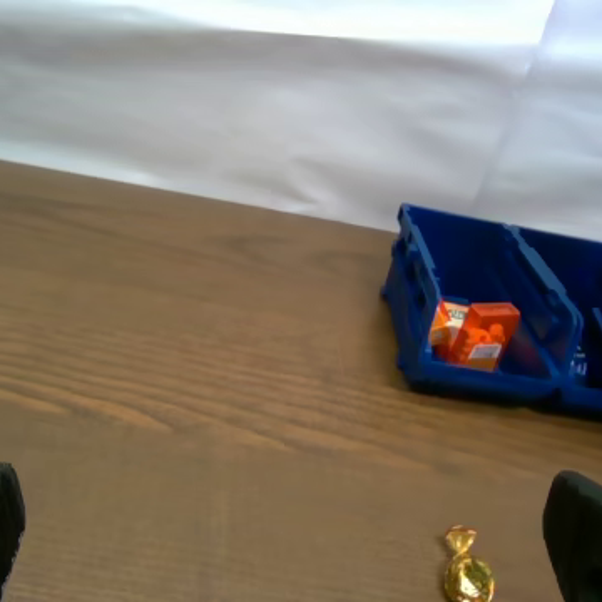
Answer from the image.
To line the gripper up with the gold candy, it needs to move 8.9 centimeters right.
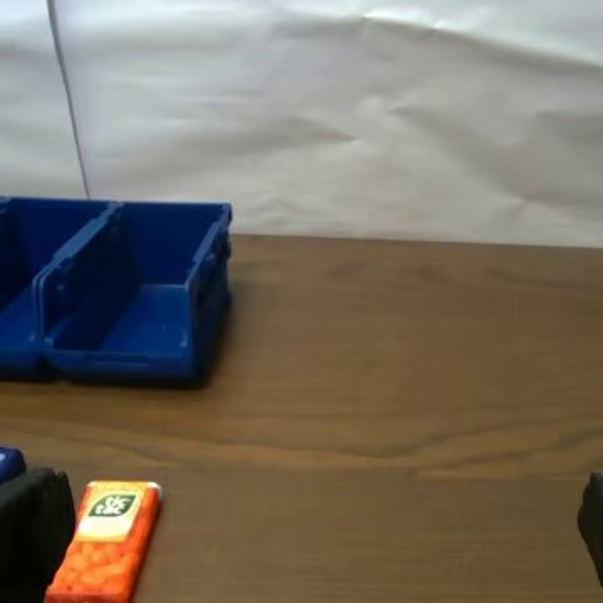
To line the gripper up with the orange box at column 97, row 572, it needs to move 10.6 centimeters left.
